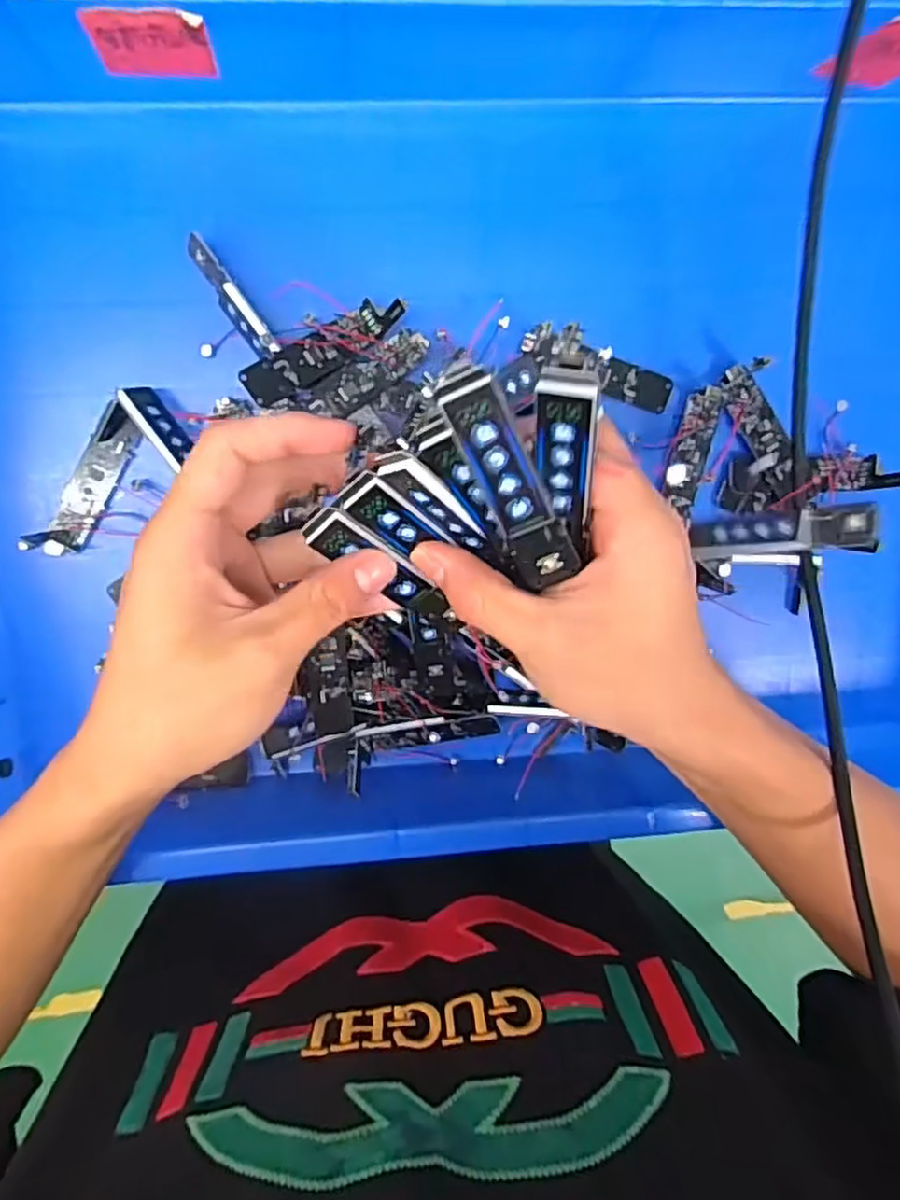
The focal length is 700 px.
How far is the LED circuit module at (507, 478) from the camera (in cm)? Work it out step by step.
Edges: (455, 368), (556, 584)
Physical size: about 7.4 cm
Size in pixels = sqrt((556 - 455)^2 + (584 - 368)^2) = 238 px
Depth = focal length * physical size / size in pixels = 700 * 7.4 / 238 = 21.8 cm
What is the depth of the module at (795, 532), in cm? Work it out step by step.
Edges: (689, 538), (878, 526)
Physical size: about 8.4 cm
Size in pixels = sqrt((878 - 689)^2 + (538 - 526)^2) = 189 px
Depth = focal length * physical size / size in pixels = 700 * 8.4 / 189 = 31.1 cm
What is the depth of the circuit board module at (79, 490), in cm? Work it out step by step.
Edges: (118, 399), (19, 549)
Physical size: about 8.6 cm
Size in pixels = sqrt((118 - 19)^2 + (549 - 399)^2) = 180 px
Depth = focal length * physical size / size in pixels = 700 * 8.6 / 180 = 33.4 cm
